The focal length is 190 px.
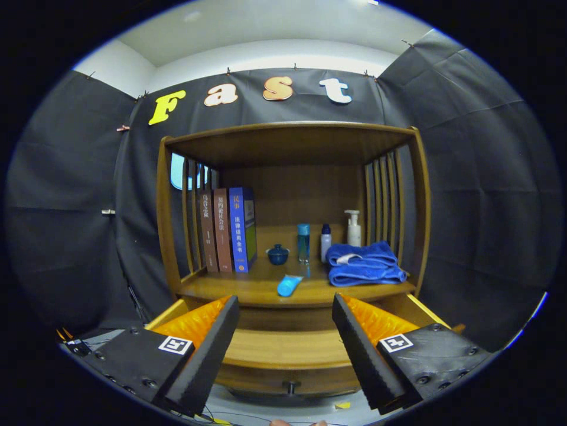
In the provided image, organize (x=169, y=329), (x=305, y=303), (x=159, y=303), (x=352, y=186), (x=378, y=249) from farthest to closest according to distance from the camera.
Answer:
(x=159, y=303) > (x=352, y=186) > (x=378, y=249) > (x=305, y=303) > (x=169, y=329)

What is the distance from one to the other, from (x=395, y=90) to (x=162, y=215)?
1.60 metres

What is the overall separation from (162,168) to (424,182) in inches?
21.08

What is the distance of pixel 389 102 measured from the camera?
1044 millimetres

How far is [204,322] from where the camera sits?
94mm

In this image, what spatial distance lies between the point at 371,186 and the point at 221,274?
57.4 cm

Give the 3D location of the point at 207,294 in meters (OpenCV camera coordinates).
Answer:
(-0.157, 0.191, 0.343)

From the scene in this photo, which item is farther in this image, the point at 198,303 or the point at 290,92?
the point at 290,92

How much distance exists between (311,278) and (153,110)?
1.61 meters

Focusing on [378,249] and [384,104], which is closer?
[378,249]

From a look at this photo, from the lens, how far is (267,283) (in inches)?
16.39

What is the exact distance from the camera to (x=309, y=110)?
1.05m

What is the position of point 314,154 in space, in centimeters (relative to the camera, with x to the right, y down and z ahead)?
(8.8, -19.2, 52.7)

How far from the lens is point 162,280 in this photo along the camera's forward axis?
0.98 meters

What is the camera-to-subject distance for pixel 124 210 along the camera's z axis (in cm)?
92.5

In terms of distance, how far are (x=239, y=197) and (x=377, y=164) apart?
43.7cm

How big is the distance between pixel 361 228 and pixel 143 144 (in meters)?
1.39

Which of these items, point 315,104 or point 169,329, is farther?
point 315,104

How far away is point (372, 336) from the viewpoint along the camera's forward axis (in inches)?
2.93

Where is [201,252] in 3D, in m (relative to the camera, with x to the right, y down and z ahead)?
(-0.231, 0.125, 0.501)

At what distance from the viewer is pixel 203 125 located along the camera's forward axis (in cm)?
102.2

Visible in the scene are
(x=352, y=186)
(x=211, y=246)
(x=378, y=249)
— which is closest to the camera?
(x=378, y=249)

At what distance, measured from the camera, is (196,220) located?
49.6 centimetres
